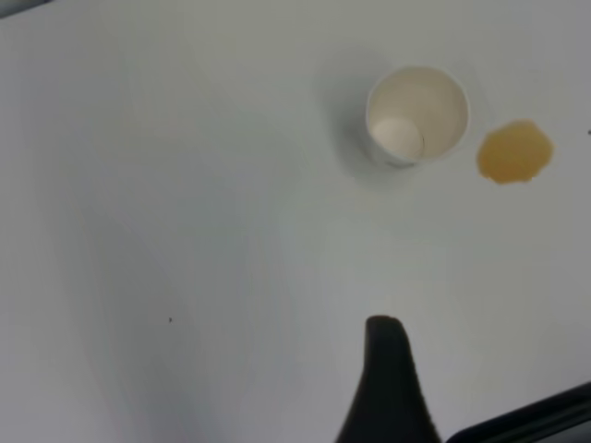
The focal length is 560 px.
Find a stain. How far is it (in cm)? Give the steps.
Pixel: (515, 151)
Endpoints: (480, 172), (548, 137)
Apparent span = sqrt((548 - 480)**2 + (172 - 137)**2) = 76 px
Physical span ~ 8.2 cm
Depth = focal length * physical span / apparent span = 560 * 8.2 / 76 = 60.4 cm
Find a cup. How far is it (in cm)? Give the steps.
Pixel: (417, 110)
Endpoints: (366, 121), (468, 108)
Apparent span = sqrt((468 - 366)**2 + (121 - 108)**2) = 103 px
Physical span ~ 10.5 cm
Depth = focal length * physical span / apparent span = 560 * 10.5 / 103 = 57.1 cm
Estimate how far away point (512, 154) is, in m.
0.605
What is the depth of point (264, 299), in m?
0.585
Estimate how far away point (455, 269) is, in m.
0.591
